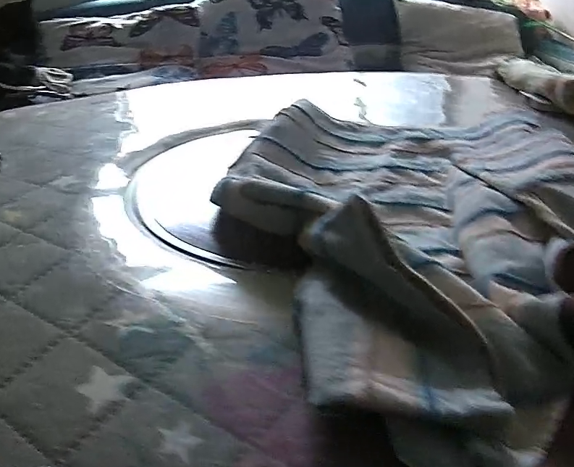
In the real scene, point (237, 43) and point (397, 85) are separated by 139.3 centimeters, point to point.
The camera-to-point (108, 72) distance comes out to 185.1 centimeters.
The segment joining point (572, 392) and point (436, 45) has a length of 221.8 centimeters.
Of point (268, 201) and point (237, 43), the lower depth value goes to point (268, 201).
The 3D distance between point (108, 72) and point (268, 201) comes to 177.6 centimeters.
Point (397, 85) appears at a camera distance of 72.2 centimeters.
